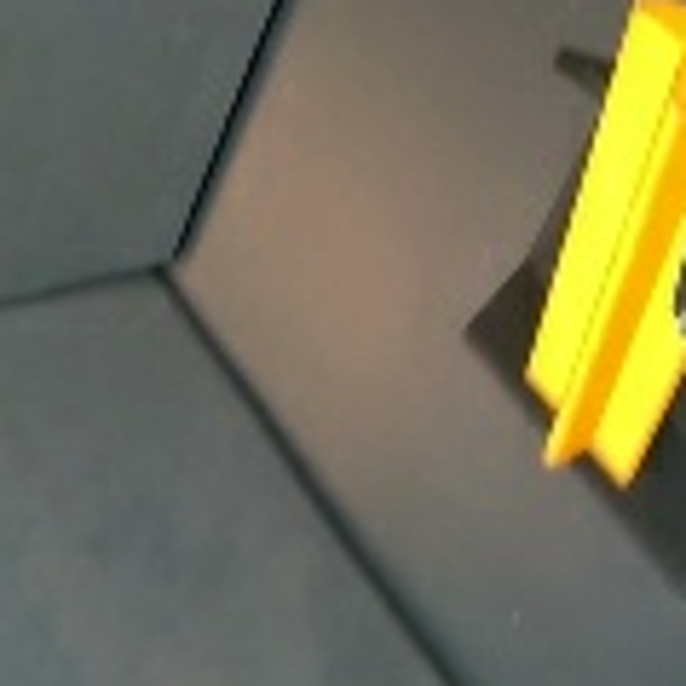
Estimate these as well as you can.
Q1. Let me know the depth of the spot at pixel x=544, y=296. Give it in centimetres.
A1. 38.5 cm

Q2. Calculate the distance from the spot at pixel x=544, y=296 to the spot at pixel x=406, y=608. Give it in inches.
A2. 5.7 in

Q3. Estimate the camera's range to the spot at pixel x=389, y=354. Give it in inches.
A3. 17.6 in

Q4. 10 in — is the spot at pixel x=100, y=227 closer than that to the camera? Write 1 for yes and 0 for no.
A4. 0

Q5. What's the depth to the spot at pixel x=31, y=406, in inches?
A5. 20.1 in

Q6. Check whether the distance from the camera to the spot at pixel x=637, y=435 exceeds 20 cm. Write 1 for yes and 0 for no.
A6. 1

